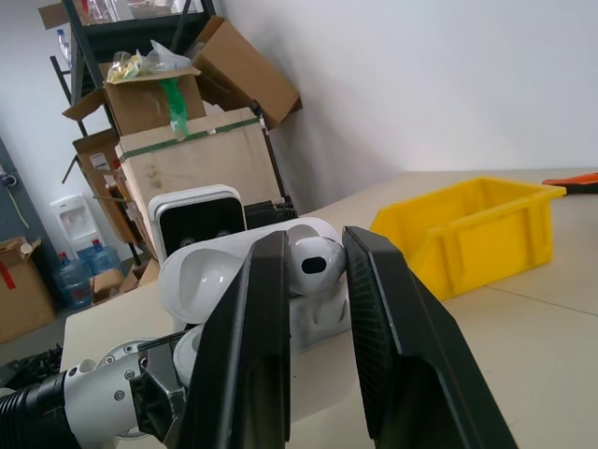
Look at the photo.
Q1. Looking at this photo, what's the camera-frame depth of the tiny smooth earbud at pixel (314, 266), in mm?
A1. 92mm.

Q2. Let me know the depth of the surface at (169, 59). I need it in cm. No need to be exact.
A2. 96cm.

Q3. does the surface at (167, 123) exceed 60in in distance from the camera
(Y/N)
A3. N.

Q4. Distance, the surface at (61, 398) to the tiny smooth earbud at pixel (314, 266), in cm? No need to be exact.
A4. 20cm.

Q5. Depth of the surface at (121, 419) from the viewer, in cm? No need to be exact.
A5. 20cm.

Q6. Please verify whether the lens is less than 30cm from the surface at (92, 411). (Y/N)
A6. Y.

